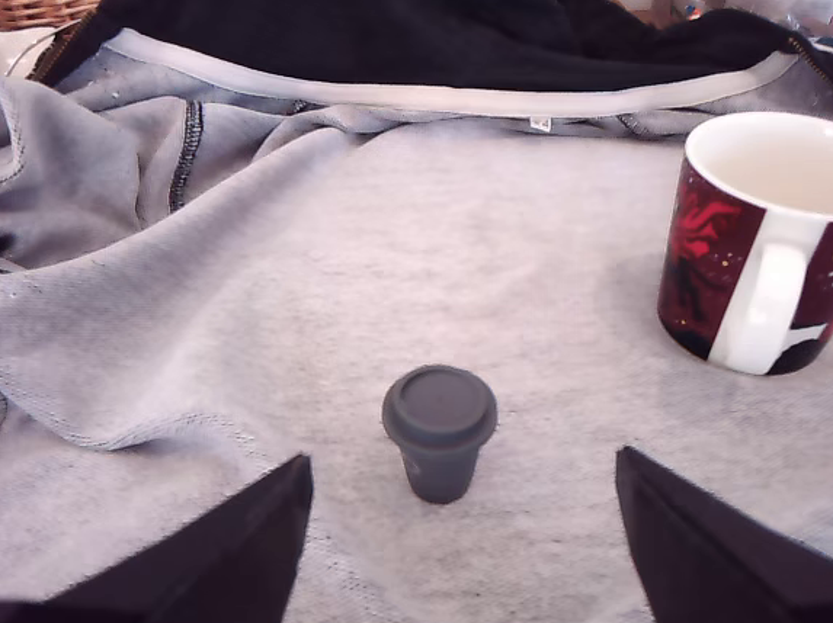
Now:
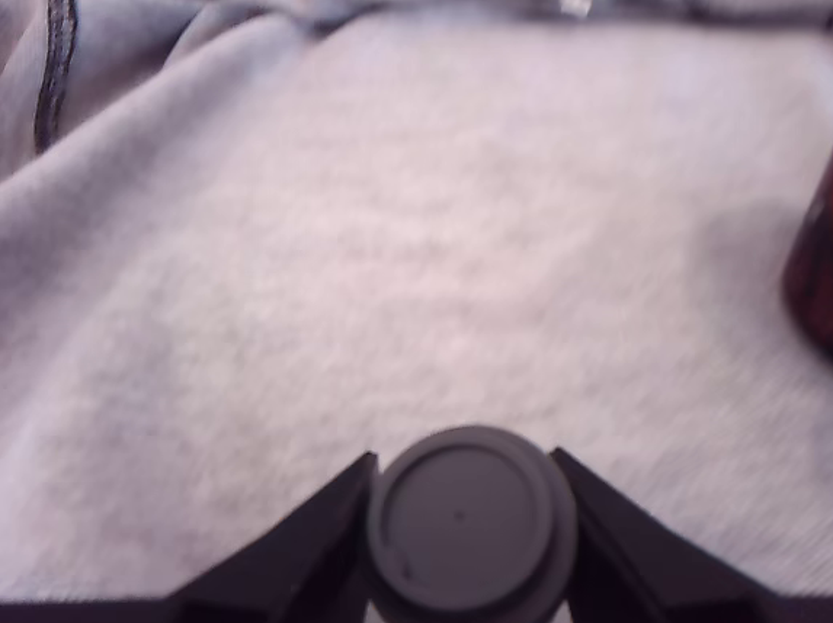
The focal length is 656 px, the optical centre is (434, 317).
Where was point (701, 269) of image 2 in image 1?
[605, 291]
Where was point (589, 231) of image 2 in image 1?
[534, 267]
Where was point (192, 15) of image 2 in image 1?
[274, 126]
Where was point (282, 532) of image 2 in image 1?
on the gripper
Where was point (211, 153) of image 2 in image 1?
[284, 213]
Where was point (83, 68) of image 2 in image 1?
[203, 157]
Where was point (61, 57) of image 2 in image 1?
[191, 150]
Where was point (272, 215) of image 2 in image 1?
[323, 251]
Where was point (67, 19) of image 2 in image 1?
[197, 127]
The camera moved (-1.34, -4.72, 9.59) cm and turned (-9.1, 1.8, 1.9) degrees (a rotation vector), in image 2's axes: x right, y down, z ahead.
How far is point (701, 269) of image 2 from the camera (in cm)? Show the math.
Match in image 1: (605, 291)
Lens distortion: small
Without the rotation = (605, 291) rotated by (9.1, -1.8, -1.9) degrees = (584, 180)
Shift in x = 584 - 701 = -117 px
Pixels from centre = 584 - 434 = 150 px
Depth = (focal length * move right - pixels from centre * move ahead) / shift = (656 * (-1.34) - 150 * 9.59) / (-117) = (-879.04 - 1438.5) / (-117) = -2317.54 / (-117) = 19.8 cm
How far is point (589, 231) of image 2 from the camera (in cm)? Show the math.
Match in image 1: (534, 267)
Lens distortion: small
Without the rotation = (534, 267) rotated by (9.1, -1.8, -1.9) degrees = (512, 157)
Shift in x = 512 - 589 = -77 px
Pixels from centre = 512 - 434 = 78 px
Depth = (focal length * move right - pixels from centre * move ahead) / shift = (656 * (-1.34) - 78 * 9.59) / (-77) = (-879.04 - 748.02) / (-77) = -1627.06 / (-77) = 21.1 cm
